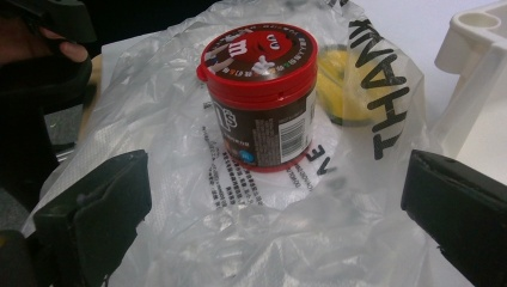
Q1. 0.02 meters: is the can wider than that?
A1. Yes

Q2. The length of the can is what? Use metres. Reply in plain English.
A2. A ruler laid along the can would read about 0.089 meters.

